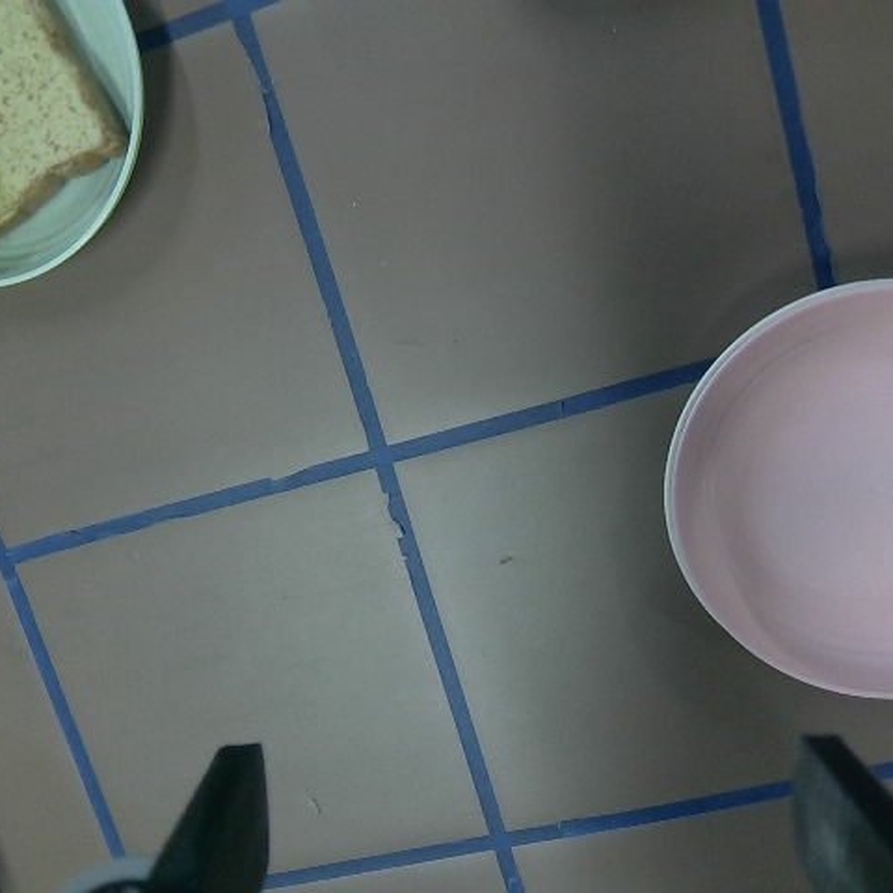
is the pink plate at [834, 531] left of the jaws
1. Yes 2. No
2. No
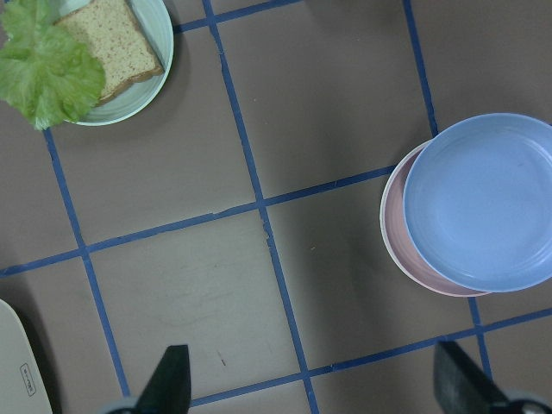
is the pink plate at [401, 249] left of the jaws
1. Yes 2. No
2. No
